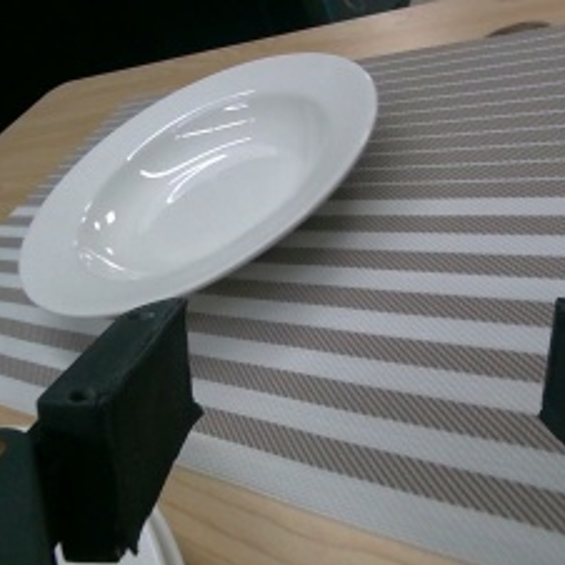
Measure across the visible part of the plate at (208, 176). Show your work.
Real size ≈ 20.2 cm
Opposite edges: (29, 296), (364, 73)
Apparent size = √((364 - 29)² + (296 - 73)²) = 402 px
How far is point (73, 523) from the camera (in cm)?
7.0
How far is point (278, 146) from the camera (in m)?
0.321
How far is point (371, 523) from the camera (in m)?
0.166
